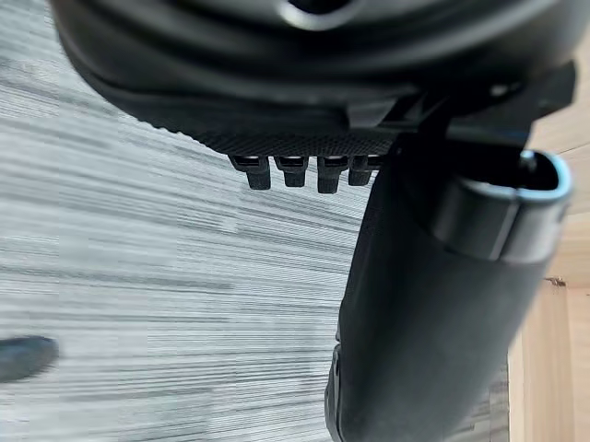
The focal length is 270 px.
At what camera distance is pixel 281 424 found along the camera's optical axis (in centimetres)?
62.9

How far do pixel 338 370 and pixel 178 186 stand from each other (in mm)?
586

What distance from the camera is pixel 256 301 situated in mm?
630

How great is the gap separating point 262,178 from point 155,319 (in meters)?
0.50

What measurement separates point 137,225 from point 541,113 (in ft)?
1.98

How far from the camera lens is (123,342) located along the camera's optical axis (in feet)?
1.64

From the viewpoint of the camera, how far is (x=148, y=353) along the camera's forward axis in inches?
20.39

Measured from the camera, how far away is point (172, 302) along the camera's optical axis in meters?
0.55

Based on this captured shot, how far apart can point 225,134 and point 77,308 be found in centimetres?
57.8

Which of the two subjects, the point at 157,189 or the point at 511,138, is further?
the point at 157,189

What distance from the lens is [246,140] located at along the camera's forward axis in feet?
0.22

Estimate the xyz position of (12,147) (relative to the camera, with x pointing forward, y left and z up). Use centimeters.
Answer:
(44.8, 49.3, 14.3)

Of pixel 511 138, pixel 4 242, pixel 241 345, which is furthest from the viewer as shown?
pixel 241 345

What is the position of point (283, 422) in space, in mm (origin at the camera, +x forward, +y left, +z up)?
(632, 56, -433)

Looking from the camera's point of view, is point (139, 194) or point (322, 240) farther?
point (322, 240)

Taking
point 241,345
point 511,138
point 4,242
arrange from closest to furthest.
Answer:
point 511,138, point 4,242, point 241,345

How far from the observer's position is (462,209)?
0.04 meters

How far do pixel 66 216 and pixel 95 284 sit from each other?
4.99 inches

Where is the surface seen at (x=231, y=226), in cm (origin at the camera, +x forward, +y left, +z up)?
(61.9, 17.1, 1.6)

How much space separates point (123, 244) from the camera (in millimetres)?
514

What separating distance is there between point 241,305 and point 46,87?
21.37 inches

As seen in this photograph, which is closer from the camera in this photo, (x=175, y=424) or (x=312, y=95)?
(x=312, y=95)

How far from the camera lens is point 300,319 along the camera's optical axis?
2.235 ft
